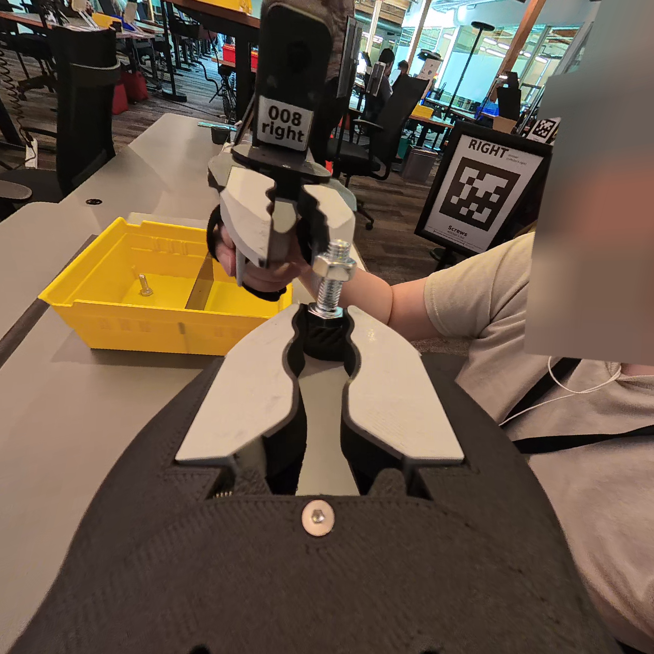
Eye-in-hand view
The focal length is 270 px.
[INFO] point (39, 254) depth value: 19.7 inches
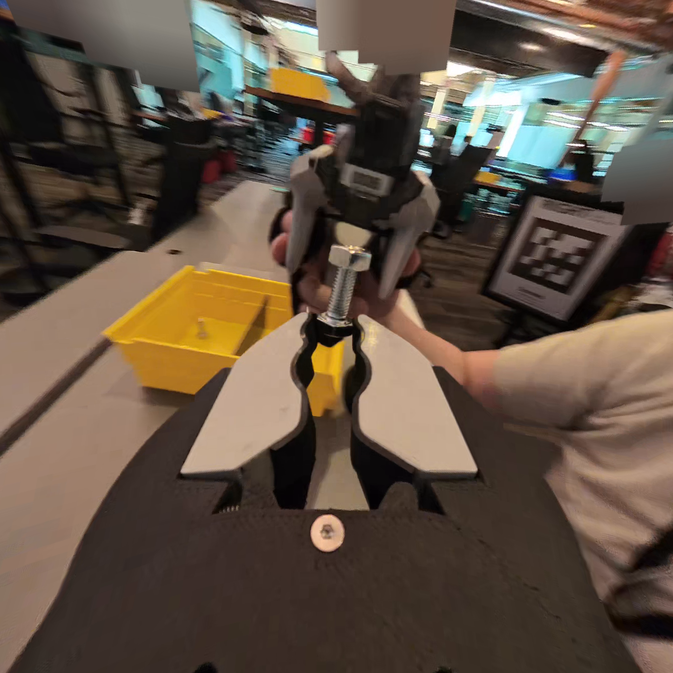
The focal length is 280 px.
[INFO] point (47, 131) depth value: 80.3 inches
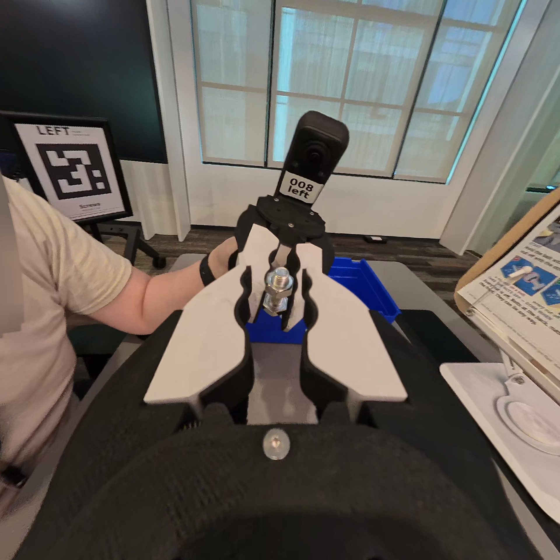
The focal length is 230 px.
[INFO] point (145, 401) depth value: 2.4 inches
